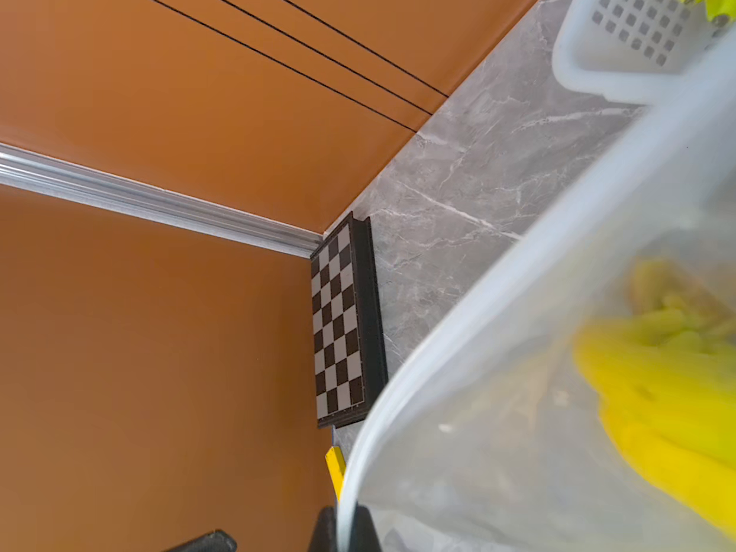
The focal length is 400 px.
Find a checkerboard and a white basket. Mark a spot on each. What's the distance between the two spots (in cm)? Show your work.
Checkerboard: at (352, 373), depth ≈ 61.0 cm
White basket: at (632, 38), depth ≈ 30.8 cm
Difference in the image plane ≈ 36.2 cm
Depth difference = 61.0 − 30.8 = 30.2 cm
Straight-line distance = √(difference in the image plane² + depth difference²) = √(36.2² + 30.2²) = 47.1 cm
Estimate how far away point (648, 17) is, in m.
0.31
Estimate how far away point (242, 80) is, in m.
0.55
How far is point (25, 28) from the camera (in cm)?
47.0
